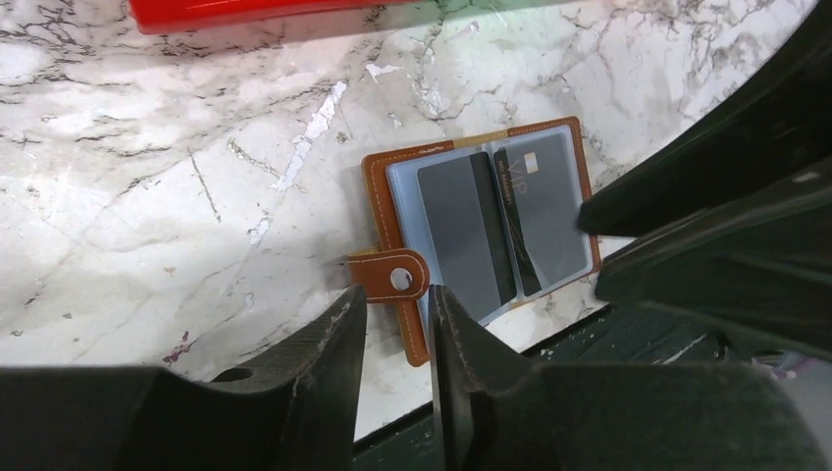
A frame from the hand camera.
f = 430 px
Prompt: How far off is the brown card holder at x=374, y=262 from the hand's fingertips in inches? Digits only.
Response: 1.5

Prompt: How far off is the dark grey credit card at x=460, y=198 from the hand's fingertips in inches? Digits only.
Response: 3.4

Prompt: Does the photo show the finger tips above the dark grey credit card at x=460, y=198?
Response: no

